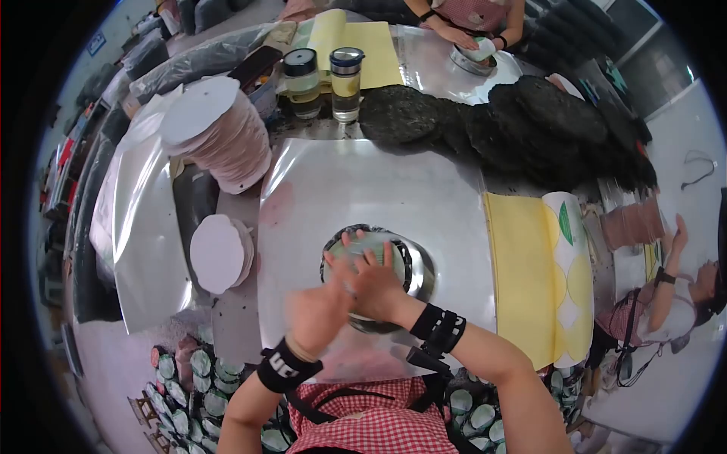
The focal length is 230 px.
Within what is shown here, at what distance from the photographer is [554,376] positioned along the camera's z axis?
96.6cm

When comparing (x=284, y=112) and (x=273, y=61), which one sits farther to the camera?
(x=284, y=112)

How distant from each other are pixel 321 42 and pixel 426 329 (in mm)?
814

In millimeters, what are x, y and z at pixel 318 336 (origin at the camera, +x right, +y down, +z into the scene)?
(-87, 127, 283)

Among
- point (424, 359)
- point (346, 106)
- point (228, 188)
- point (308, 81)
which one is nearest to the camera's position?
point (424, 359)

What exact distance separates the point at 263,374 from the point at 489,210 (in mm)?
559

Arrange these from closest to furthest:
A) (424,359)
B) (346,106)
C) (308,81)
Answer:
(424,359) → (308,81) → (346,106)

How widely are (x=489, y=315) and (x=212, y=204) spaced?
713mm

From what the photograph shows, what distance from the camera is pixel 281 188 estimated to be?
46.5 centimetres

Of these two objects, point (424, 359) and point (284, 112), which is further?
point (284, 112)

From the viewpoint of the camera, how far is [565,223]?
48.8 cm

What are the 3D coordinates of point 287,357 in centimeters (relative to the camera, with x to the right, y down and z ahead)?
(-13.7, 16.6, 27.9)

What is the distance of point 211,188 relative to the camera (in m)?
0.47

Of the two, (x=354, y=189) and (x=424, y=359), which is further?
(x=354, y=189)

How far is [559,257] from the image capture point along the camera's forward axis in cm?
48.4

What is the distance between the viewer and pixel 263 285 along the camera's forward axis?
0.43 meters

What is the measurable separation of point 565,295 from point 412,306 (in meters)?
0.46

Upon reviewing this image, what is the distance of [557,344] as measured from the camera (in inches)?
18.18

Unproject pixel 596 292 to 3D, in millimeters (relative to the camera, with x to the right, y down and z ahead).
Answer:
(741, 180, 539)

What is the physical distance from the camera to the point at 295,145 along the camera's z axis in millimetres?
484

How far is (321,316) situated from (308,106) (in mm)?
525

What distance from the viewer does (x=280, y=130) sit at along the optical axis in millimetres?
503

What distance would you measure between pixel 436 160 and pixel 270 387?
0.58 meters
